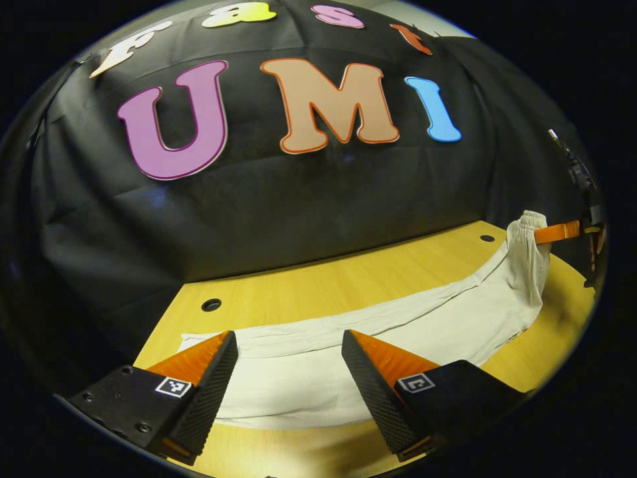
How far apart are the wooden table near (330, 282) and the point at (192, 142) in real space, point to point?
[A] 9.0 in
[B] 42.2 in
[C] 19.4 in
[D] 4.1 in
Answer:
C
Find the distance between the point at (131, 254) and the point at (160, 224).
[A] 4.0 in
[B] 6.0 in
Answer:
B
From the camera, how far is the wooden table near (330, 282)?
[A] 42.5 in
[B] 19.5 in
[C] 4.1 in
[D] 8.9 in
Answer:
B
